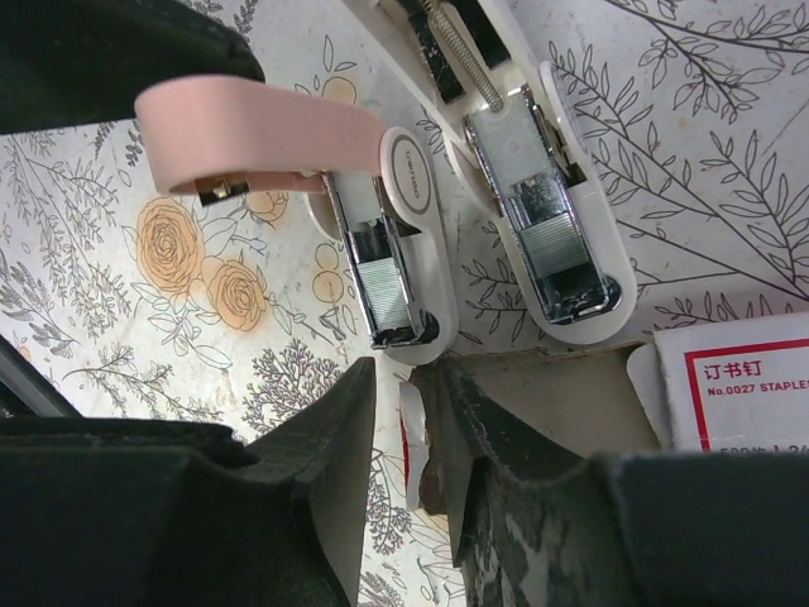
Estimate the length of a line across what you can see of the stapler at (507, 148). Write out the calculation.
Actual span ≈ 2.8 cm
Edge pixels: (460, 178), (567, 113)
Apparent span = √((567 - 460)² + (178 - 113)²) = 125 px
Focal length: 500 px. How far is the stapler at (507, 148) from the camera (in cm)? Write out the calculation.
Distance = focal length × actual span / apparent span = 500 × 2.8 / 125 = 11.2 cm
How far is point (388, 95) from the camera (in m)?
0.146
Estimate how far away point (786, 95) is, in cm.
10.5
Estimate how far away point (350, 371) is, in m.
0.130
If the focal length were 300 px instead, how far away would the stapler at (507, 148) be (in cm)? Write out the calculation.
Distance = focal length × actual span / apparent span = 300 × 2.8 / 125 = 6.7 cm
